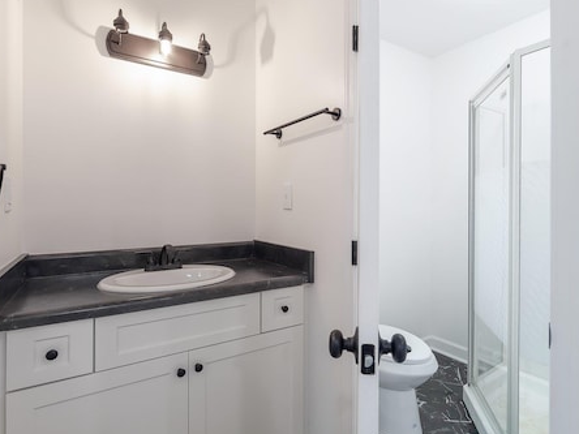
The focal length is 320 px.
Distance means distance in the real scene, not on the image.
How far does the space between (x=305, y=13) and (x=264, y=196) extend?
93 cm

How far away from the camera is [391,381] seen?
1.53 metres

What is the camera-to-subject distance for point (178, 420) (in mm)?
1135

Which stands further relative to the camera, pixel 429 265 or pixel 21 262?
pixel 429 265

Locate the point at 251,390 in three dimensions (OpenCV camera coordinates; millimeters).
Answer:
(-156, 716, 1291)

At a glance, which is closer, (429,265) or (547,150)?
(547,150)

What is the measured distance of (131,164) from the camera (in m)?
1.61

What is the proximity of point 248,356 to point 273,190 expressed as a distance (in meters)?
0.87

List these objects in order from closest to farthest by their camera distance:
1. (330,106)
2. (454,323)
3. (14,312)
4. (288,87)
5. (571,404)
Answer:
1. (571,404)
2. (14,312)
3. (330,106)
4. (288,87)
5. (454,323)

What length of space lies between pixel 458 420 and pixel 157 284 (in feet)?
5.98

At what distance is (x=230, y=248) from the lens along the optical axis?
184 centimetres

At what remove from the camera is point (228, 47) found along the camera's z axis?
1.87m

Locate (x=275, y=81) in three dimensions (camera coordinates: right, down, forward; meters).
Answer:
(-0.07, -0.73, 1.75)

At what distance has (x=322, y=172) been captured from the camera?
1.39 meters

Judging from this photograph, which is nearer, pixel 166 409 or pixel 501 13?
pixel 166 409

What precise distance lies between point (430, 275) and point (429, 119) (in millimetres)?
1334

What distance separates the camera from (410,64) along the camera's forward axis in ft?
8.52

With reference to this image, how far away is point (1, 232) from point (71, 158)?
52 centimetres

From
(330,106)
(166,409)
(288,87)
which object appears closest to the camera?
(166,409)

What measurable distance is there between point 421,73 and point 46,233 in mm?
2803

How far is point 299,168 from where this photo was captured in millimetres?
1550

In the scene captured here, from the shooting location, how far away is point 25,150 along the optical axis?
1.37 meters

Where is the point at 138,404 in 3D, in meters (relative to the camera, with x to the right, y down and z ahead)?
(-0.51, 0.64, 1.07)
